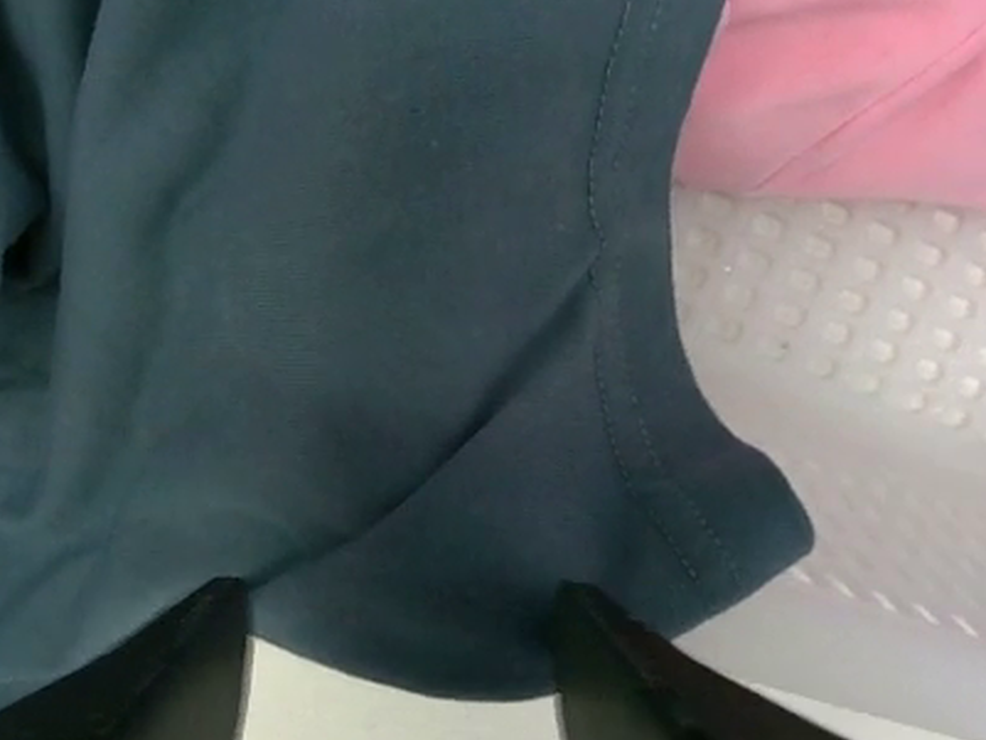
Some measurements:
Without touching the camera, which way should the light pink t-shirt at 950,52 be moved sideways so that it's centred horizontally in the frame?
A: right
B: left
B
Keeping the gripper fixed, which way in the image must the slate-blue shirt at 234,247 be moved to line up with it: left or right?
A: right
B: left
A
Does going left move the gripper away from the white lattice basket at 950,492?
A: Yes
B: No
A
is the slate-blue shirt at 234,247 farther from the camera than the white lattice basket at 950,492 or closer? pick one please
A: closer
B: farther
A
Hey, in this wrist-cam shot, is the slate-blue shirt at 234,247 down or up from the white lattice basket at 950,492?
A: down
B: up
B
